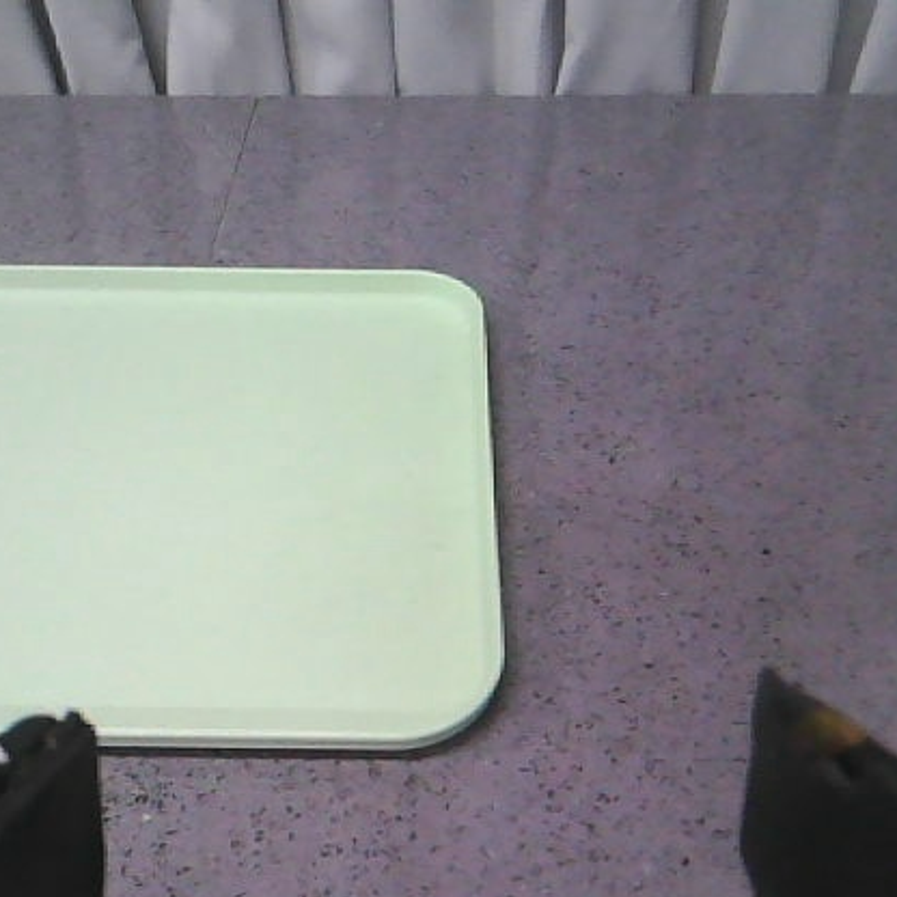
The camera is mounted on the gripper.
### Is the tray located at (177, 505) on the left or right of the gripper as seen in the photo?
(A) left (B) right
A

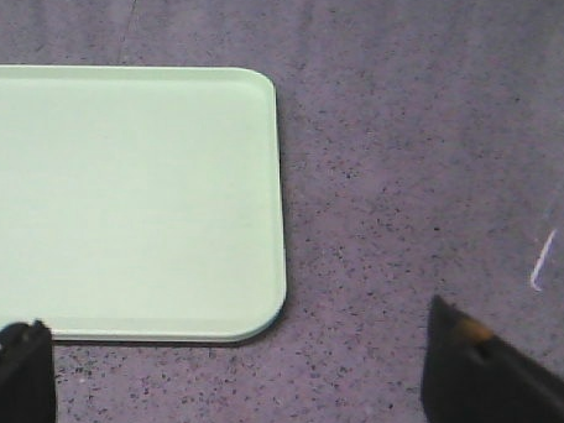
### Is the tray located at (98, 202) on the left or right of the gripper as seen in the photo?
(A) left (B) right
A

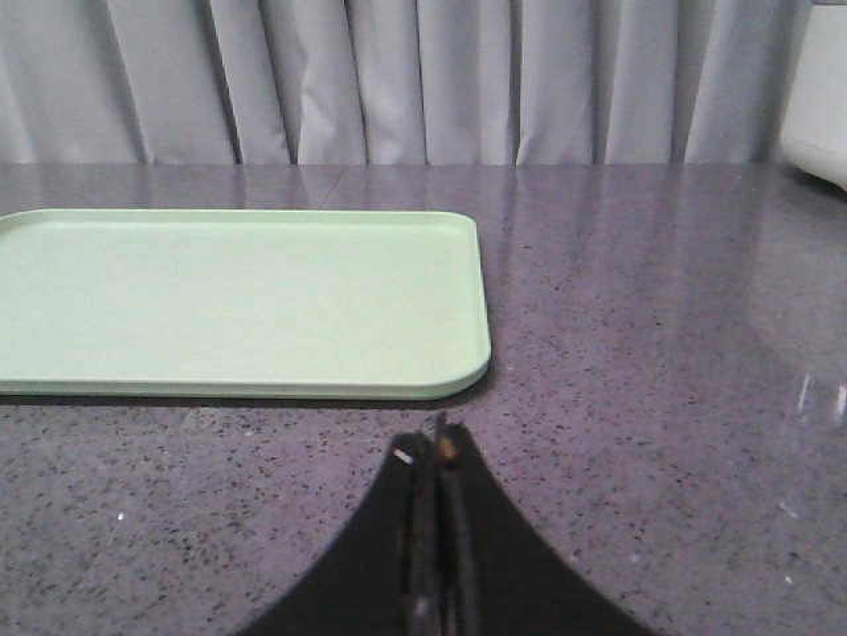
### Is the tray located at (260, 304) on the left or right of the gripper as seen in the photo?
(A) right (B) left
B

